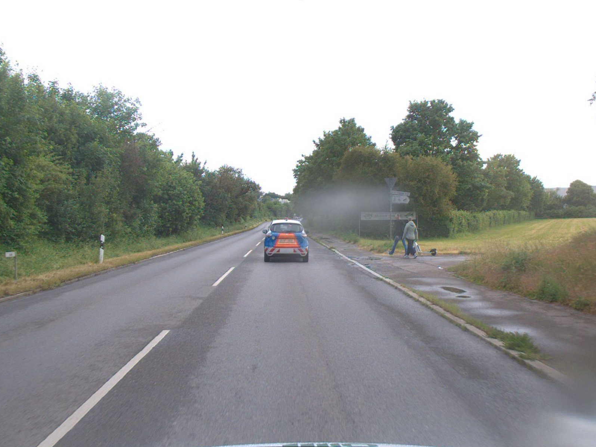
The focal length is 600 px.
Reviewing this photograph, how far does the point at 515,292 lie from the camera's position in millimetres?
12105

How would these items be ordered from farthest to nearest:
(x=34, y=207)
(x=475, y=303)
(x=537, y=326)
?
(x=34, y=207) → (x=475, y=303) → (x=537, y=326)

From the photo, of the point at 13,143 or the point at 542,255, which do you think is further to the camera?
the point at 13,143

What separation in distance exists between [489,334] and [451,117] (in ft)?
212

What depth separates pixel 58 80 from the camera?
39976 millimetres

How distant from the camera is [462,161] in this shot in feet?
214

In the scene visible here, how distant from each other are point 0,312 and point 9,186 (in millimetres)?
12724

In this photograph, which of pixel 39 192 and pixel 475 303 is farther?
pixel 39 192

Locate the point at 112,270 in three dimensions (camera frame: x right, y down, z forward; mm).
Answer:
(-6307, 1511, 20424)

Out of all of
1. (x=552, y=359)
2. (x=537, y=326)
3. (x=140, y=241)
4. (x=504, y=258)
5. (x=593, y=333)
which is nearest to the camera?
(x=552, y=359)

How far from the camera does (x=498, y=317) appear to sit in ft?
31.2

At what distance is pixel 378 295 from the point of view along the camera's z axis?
41.1 ft

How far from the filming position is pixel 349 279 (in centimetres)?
1594

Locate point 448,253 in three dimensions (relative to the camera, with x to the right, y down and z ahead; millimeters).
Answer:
(6463, 1210, 25865)

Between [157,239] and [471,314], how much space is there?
3438 centimetres

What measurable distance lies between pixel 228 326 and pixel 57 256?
1646 centimetres

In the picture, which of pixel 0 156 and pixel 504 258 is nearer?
pixel 504 258

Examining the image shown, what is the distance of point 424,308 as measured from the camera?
10604 mm

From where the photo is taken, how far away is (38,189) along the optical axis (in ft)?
79.9

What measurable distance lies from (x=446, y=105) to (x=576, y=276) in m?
61.3

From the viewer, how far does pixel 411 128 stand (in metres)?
68.5

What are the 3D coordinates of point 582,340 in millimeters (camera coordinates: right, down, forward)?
(3618, 1422, 7657)

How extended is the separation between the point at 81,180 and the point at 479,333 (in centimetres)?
2459
